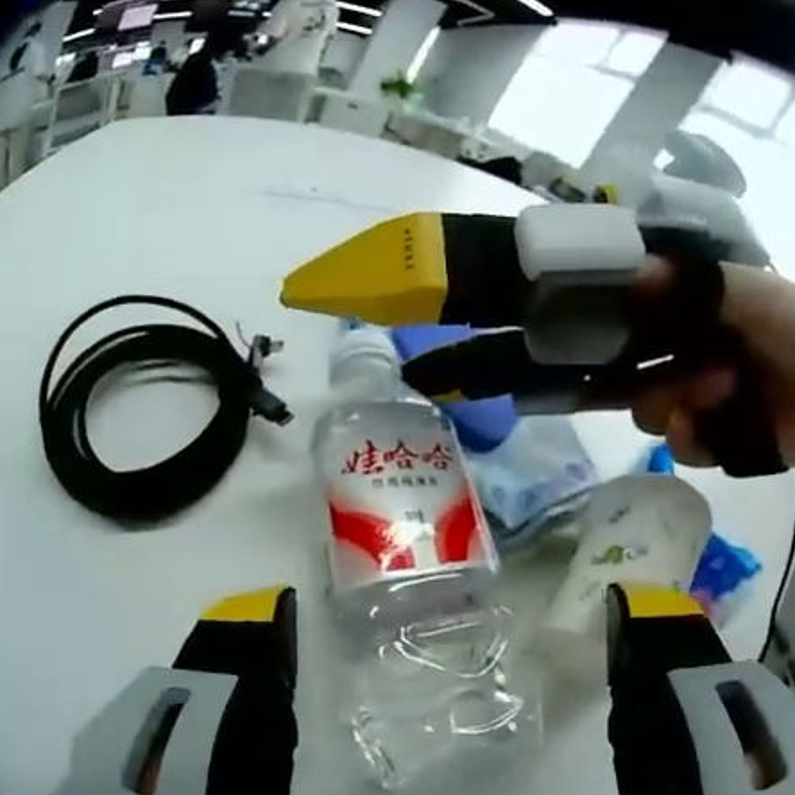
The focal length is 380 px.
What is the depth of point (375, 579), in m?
0.09
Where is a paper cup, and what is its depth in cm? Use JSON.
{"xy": [647, 523], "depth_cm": 13.7}
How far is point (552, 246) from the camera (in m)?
0.07
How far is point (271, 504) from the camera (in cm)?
14.0
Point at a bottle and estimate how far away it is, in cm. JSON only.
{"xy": [412, 555], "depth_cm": 9.4}
